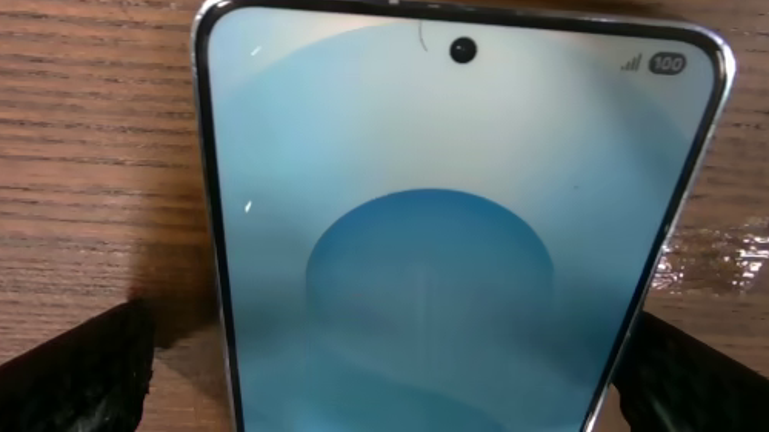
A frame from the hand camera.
Determine, in the wrist camera frame, whether the TCP must shift up or down to point straight at the phone seen at column 459, row 232.
up
is the phone seen at column 459, row 232 left of the jaws
(yes/no)
no
From this vantage point, how far off is the phone seen at column 459, row 232?
0.076 meters
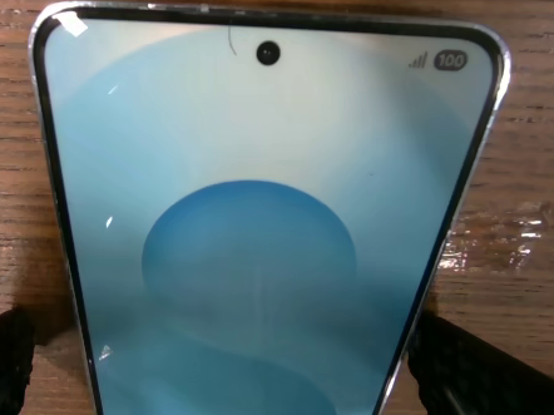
Determine, in the wrist camera frame, whether the TCP must shift up or down to point straight at the phone seen at column 265, row 202.
up
From this vantage point, how far off is the phone seen at column 265, row 202?
0.070 meters
